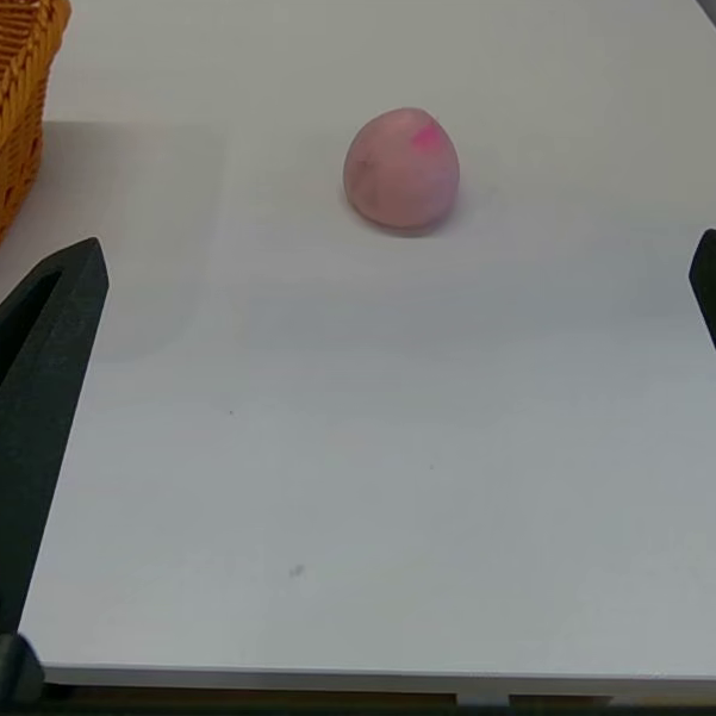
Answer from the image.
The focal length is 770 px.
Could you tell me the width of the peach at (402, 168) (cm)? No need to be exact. 6 cm
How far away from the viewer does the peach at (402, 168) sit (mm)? 373 mm
